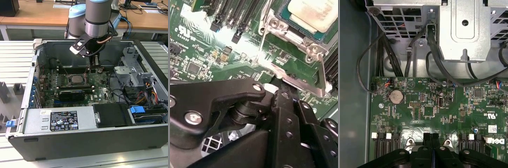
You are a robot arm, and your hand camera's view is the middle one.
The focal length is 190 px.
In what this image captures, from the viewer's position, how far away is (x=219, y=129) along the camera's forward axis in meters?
0.099

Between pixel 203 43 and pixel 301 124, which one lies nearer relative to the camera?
pixel 301 124

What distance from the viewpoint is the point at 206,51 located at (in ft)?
0.656

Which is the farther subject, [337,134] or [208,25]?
[208,25]

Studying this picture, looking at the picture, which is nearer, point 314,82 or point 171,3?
point 171,3

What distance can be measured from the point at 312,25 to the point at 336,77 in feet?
0.212

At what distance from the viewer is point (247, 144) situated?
7.4 cm

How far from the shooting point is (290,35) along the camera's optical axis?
0.583ft

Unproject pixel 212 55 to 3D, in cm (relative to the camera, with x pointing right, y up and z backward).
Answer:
(-4.3, 2.9, -20.2)

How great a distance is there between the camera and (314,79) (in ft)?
0.670

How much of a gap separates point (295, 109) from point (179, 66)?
141 millimetres

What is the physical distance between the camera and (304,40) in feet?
0.590

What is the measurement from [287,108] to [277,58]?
9.3 cm

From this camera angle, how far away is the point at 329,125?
111 mm

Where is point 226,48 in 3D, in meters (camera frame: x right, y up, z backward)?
(-0.027, 0.036, -0.196)

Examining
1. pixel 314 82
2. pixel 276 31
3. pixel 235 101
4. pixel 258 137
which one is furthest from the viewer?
pixel 314 82

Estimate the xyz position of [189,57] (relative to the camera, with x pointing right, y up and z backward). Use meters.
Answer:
(-0.067, 0.027, -0.205)

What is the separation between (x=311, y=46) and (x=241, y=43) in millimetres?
69

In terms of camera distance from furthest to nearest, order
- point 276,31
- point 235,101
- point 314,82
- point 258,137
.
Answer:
point 314,82 > point 276,31 > point 235,101 > point 258,137

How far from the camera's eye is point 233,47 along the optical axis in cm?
19.5

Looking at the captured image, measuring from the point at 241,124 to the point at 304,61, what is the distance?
0.115 m

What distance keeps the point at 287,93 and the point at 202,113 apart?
0.072 meters

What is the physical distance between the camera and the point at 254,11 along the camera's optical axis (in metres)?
0.174
